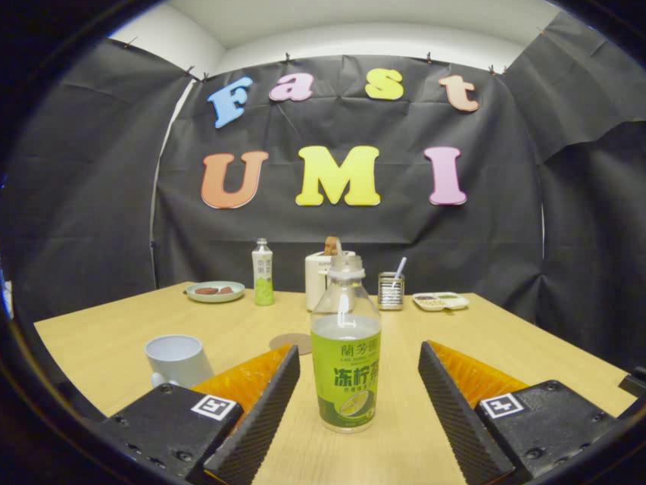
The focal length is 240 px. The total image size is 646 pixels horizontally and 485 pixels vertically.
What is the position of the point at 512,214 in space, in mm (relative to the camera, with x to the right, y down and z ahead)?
(741, -138, 748)

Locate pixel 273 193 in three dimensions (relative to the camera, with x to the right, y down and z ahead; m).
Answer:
(-0.208, -0.226, 0.966)

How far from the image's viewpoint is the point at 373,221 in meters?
0.91

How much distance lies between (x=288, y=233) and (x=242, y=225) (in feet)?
0.67

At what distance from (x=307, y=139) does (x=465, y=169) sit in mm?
674

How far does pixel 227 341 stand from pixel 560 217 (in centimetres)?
114.5

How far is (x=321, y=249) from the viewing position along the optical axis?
93.0 centimetres

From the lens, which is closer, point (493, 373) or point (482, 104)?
point (493, 373)

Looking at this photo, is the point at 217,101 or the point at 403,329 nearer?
the point at 403,329

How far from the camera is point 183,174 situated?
1.02 metres

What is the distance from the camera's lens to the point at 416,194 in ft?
2.88

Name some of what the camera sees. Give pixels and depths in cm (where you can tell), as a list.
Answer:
- white container [322, 278]
- green plate [215, 290]
- metal holder [391, 290]: 64.5 cm
- round brown coaster [291, 339]: 43.9 cm
- white cup [176, 359]
- wooden table [536, 349]: 25.3 cm

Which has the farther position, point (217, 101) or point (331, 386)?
point (217, 101)

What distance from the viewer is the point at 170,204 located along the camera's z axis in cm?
101.2

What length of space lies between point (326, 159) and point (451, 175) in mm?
514

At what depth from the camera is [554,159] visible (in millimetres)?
564

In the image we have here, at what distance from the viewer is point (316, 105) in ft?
3.14

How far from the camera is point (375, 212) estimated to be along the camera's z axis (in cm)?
90.8
